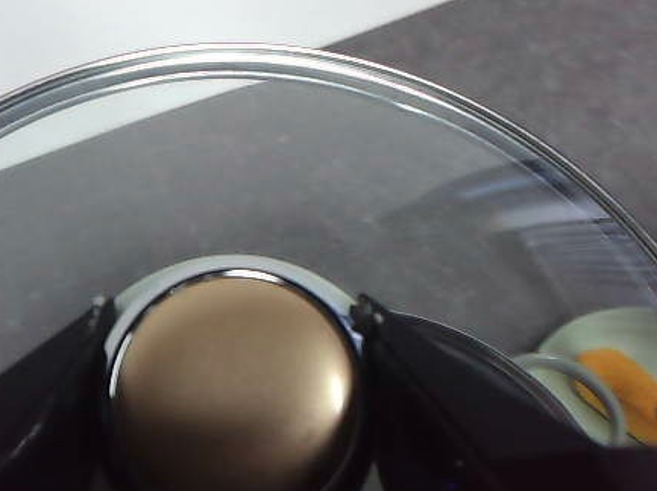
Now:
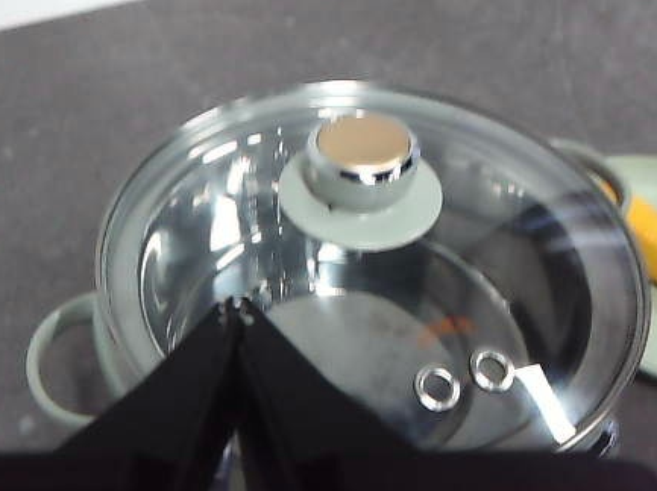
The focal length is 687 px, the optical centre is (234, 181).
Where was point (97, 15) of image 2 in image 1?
[92, 145]
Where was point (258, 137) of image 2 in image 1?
hidden
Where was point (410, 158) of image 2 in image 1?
hidden
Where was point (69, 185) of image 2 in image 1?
hidden
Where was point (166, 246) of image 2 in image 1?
out of view
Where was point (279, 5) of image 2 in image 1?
[271, 120]
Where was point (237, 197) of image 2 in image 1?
hidden
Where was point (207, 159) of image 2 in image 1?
hidden
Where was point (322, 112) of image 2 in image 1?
hidden
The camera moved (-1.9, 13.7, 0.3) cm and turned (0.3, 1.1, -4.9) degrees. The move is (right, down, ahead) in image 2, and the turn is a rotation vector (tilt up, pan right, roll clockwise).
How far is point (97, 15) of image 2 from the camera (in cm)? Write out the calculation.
In image 1: (92, 145)
Lens distortion: small
With the camera's turn undone = (92, 145) rotated by (-0.3, -1.1, 4.9) degrees = (82, 136)
Disparity in y = 136 - 15 = 121 px
Pixels from centre = 136 - 181 = -45 px
Depth = (focal length * move down - pixels from centre * move ahead) / disparity = (687 * 13.7 - (-45) * 0.3) / 121 = (9411.9 - (-13.5)) / 121 = 9425.4 / 121 = 77.9 cm
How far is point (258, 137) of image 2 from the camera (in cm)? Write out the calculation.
In image 1: hidden, so can't triangulate
Estimated depth ≈ 39.3 cm
